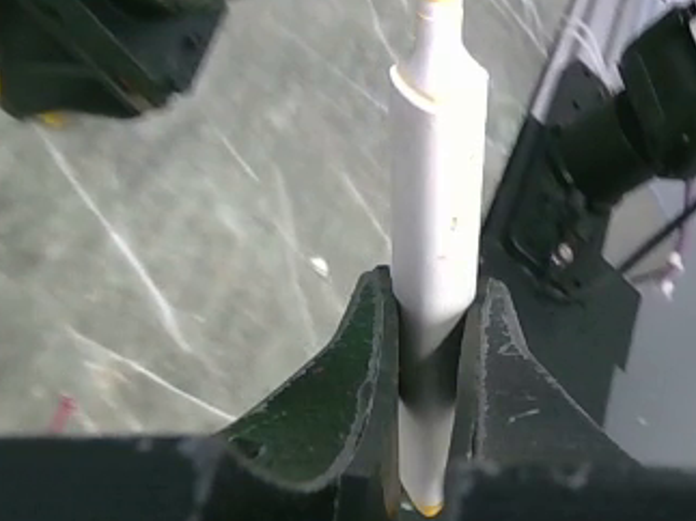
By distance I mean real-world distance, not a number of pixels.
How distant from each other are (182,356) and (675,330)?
1.137 ft

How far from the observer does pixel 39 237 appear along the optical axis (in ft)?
1.151

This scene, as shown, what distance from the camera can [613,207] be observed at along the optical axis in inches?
21.38

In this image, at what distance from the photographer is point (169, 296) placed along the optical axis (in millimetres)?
371

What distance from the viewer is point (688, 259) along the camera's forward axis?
598mm

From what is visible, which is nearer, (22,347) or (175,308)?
(22,347)

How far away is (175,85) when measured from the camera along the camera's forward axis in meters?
0.296

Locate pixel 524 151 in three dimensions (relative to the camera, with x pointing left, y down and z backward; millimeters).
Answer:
(-114, -70, -532)

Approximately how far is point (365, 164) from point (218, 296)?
0.396 feet

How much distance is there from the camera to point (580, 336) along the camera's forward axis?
49.6cm

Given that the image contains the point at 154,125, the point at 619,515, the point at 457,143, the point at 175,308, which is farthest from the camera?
the point at 154,125

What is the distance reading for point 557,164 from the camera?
1.732 feet

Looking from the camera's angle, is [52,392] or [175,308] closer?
[52,392]

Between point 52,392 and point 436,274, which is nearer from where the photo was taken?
point 436,274

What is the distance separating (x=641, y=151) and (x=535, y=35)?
158mm

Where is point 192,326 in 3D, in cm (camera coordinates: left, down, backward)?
(6.3, 2.7, -37.2)

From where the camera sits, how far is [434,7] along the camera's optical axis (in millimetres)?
93

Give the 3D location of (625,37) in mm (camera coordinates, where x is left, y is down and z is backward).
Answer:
(-234, -188, -677)

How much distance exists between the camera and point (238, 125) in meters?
0.423

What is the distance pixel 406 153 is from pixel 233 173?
313 millimetres

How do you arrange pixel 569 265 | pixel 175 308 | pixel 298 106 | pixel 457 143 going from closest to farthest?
pixel 457 143, pixel 175 308, pixel 298 106, pixel 569 265

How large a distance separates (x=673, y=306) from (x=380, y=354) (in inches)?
20.03

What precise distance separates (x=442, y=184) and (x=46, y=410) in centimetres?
26.0
